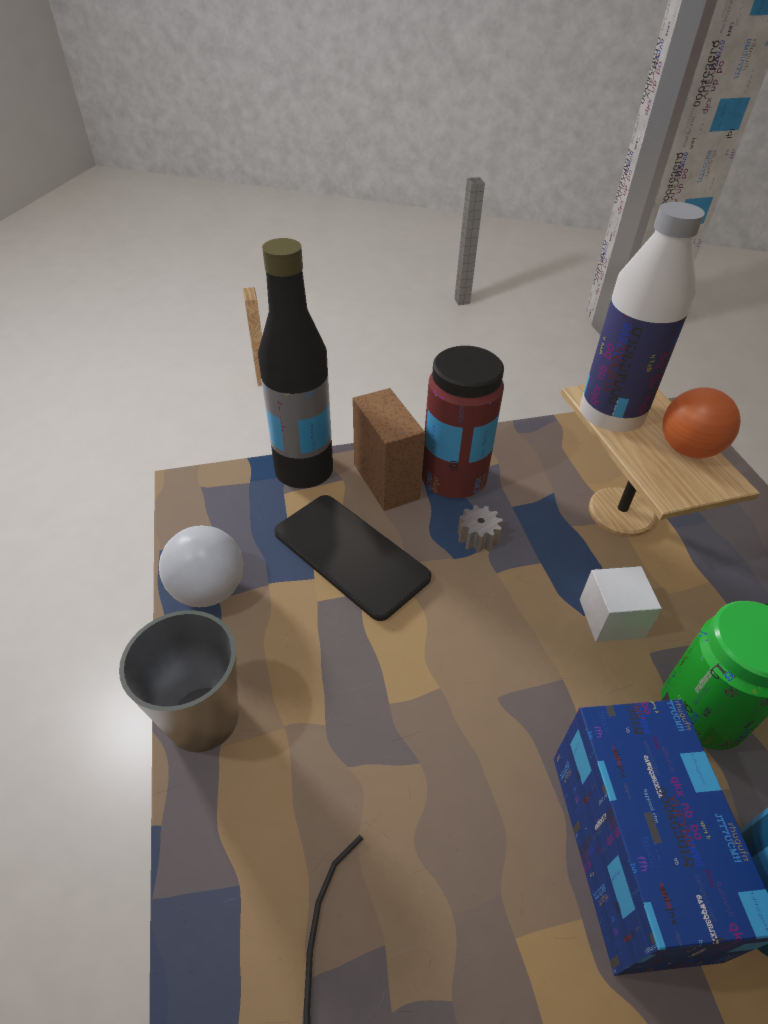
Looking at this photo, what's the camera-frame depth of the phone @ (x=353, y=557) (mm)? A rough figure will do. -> 570
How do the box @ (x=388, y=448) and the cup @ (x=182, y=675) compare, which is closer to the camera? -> cup
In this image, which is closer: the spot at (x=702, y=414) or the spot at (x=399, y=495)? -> spot at (x=702, y=414)
